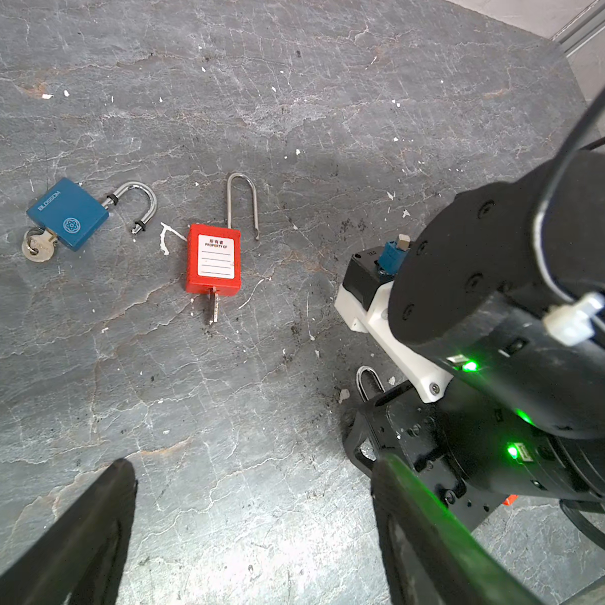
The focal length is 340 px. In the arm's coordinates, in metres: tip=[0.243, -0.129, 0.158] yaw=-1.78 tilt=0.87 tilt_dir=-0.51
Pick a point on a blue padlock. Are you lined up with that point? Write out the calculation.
Blue padlock: at (68, 215)
Going straight down, the gripper lands at: (177, 447)
Gap right in the image ≈ -0.085 m
Gap up in the image ≈ 0.137 m
Image right, in the arm's axes = (cos(yaw), sin(yaw)) = (cos(-1.78), sin(-1.78)) = (-0.208, -0.978)
Image up, in the arm's axes = (-sin(yaw), cos(yaw)) = (0.978, -0.208)
Move = gap right × image right + gap up × image up = -0.085 × (-0.208, -0.978) + 0.137 × (0.978, -0.208) = (0.152, 0.055) m
Target = tip + move = (0.243, -0.129) + (0.152, 0.055) = (0.395, -0.074) m
Length of the move = √(0.152² + 0.055²) = 0.162 m
Lined up (within 0.02 m)? 0.162 ≥ 0.02, so no
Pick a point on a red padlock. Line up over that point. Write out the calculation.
Red padlock: at (214, 259)
Going straight down, the gripper lands at: (177, 447)
Gap right in the image ≈ 0.014 m
Gap up in the image ≈ 0.120 m
Image right, in the arm's axes = (cos(yaw), sin(yaw)) = (cos(-1.78), sin(-1.78)) = (-0.208, -0.978)
Image up, in the arm's axes = (-sin(yaw), cos(yaw)) = (0.978, -0.208)
Move = gap right × image right + gap up × image up = 0.014 × (-0.208, -0.978) + 0.120 × (0.978, -0.208) = (0.114, -0.039) m
Target = tip + move = (0.243, -0.129) + (0.114, -0.039) = (0.357, -0.168) m
Length of the move = √(0.114² + (-0.039)²) = 0.120 m
Lined up before moving (within 0.02 m)? 0.120 ≥ 0.02, so no
